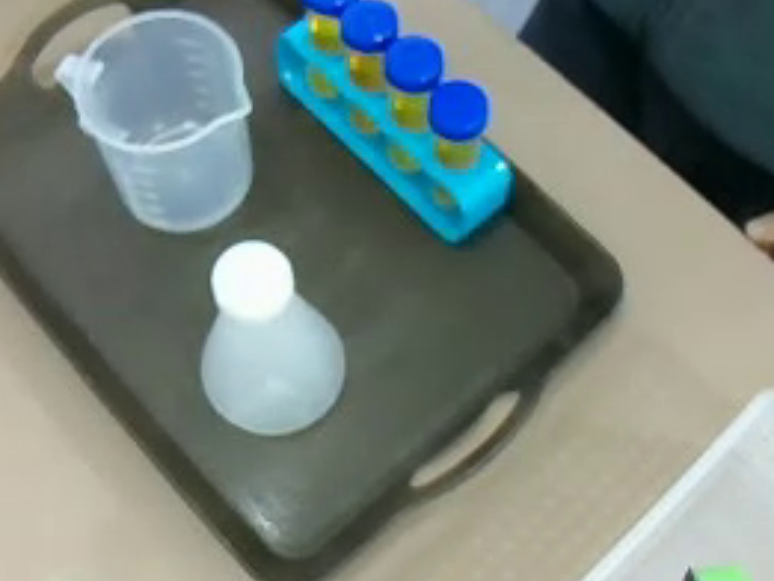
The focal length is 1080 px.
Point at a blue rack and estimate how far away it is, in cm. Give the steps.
Pixel: (455, 203)
Opposite edges: (292, 28), (491, 214)
Span in the image = √((491 - 292)² + (214 - 28)²) = 272 px
Physical span ≈ 17.4 cm
Depth = focal length · physical span / span in the image = 1080 · 17.4 / 272 = 69.1 cm
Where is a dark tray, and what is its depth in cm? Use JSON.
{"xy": [449, 327], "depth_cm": 65.1}
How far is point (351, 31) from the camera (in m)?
0.60
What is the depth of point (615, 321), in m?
0.66
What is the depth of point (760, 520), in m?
0.60
